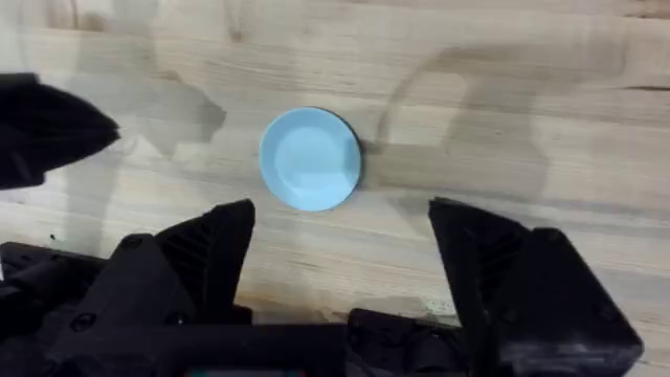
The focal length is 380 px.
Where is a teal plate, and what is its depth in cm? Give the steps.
Location: (310, 151)
Edge pixels: (310, 108), (310, 211)
Apparent size = 211 - 108 = 103 px
Actual size ≈ 11.3 cm
Depth = focal length · actual size / apparent size = 380 · 11.3 / 103 = 41.7 cm
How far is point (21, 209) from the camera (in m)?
0.52
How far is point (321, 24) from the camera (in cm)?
38.8
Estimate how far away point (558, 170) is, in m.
0.38
